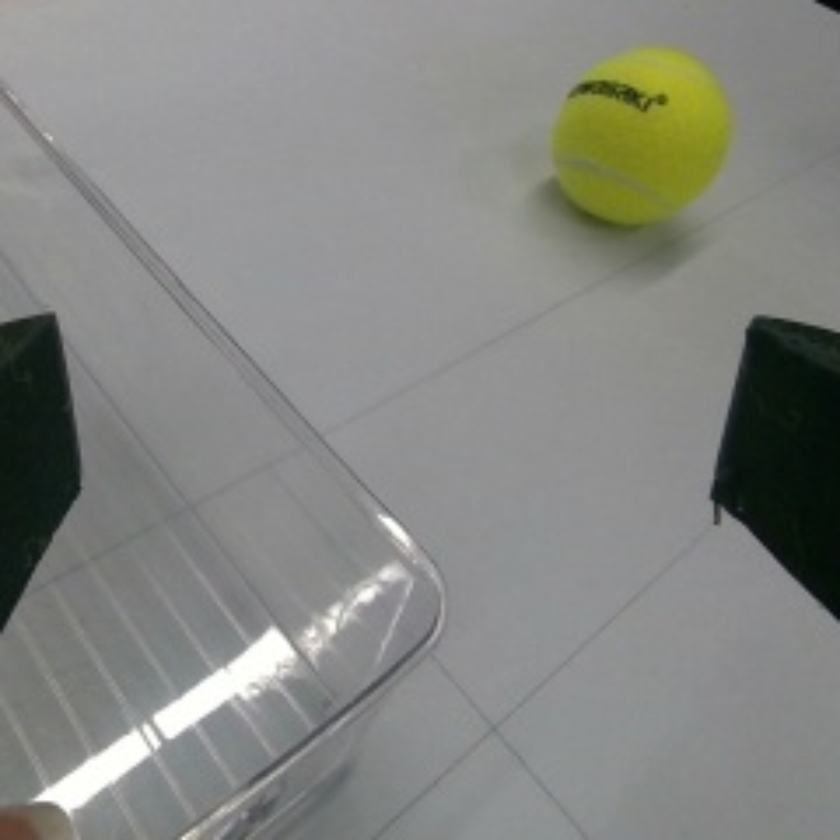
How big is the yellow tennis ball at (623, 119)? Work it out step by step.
Physical span ≈ 6.5 cm
Opposite edges: (581, 77), (699, 195)
Span in the image = sqrt((699 - 581)^2 + (195 - 77)^2) = 167 px
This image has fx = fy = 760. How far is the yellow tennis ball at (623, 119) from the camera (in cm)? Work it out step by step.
Depth = focal length * physical span / span in the image = 760 * 6.5 / 167 = 29.6 cm
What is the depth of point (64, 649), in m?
0.175
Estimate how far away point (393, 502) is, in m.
0.217
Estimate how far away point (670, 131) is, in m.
0.275
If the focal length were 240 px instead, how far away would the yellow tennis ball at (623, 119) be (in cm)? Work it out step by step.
Depth = focal length * physical span / span in the image = 240 * 6.5 / 167 = 9.3 cm
